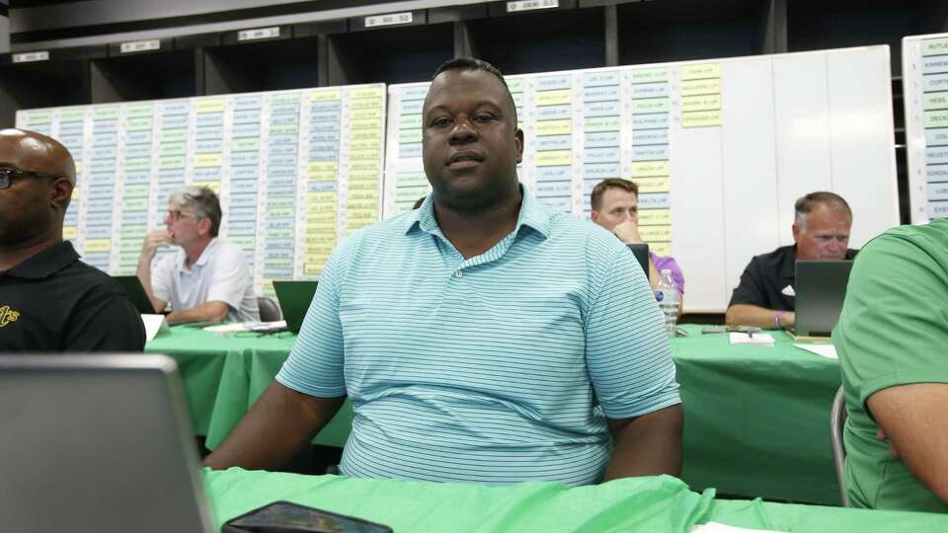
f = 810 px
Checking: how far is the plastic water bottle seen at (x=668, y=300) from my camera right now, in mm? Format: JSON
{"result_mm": 2547}
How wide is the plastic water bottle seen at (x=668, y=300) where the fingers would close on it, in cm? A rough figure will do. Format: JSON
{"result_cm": 7}
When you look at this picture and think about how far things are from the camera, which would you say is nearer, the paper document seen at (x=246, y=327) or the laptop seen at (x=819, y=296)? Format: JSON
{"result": "laptop"}
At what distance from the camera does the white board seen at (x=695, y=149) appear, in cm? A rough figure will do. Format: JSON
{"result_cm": 352}
